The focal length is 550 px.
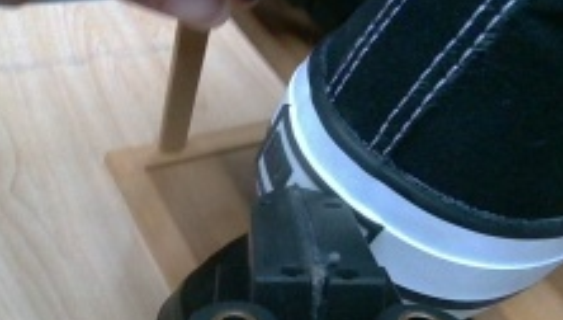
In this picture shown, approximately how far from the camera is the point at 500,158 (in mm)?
123

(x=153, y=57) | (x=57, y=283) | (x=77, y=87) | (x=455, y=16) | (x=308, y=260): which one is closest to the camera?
(x=308, y=260)

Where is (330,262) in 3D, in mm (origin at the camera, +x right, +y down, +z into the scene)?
(7, 16, 84)

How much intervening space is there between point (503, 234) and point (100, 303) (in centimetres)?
24.1

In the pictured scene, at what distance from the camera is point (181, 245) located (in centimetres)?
33.5

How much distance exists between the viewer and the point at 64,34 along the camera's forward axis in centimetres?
45.9

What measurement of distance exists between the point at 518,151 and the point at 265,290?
7.1cm

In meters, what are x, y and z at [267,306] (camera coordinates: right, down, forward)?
(-0.002, 0.021, 0.079)

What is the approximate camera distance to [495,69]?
116 mm

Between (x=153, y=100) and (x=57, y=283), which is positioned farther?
(x=153, y=100)

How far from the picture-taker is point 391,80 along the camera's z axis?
12.9 centimetres

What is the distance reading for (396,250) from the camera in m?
0.14

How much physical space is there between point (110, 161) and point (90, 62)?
0.12 metres

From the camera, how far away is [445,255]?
0.434 feet

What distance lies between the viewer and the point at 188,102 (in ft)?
1.18

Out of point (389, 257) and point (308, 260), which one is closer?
point (308, 260)

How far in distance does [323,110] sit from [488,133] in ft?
0.13

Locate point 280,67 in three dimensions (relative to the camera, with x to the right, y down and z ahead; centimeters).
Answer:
(-0.1, -3.0, 18.6)

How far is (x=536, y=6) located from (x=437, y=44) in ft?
0.06

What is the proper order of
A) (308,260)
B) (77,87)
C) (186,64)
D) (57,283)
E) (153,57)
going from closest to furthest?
(308,260)
(57,283)
(186,64)
(77,87)
(153,57)

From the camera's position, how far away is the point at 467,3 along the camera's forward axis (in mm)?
117

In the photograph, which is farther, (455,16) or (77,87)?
(77,87)

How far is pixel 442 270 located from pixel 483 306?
0.62 inches
